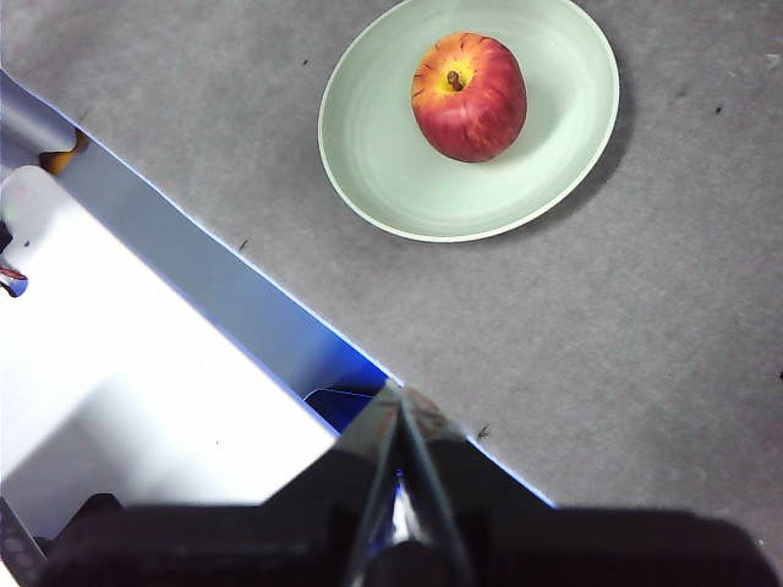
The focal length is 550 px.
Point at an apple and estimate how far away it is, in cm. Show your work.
Location: (470, 95)
Endpoints: (411, 97), (526, 97)
Apparent span = 526 - 411 = 115 px
Physical span ≈ 7.0 cm
Distance from the camera = focal length × physical span / apparent span = 550 × 7.0 / 115 = 33.5 cm
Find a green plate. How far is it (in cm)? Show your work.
Location: (393, 158)
Endpoints: (318, 121), (616, 121)
Apparent span = 616 - 318 = 298 px
Physical span ≈ 20.0 cm
Distance from the camera = focal length × physical span / apparent span = 550 × 20.0 / 298 = 36.9 cm
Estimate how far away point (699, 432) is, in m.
0.297
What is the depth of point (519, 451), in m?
0.318
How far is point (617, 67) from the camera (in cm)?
37.3
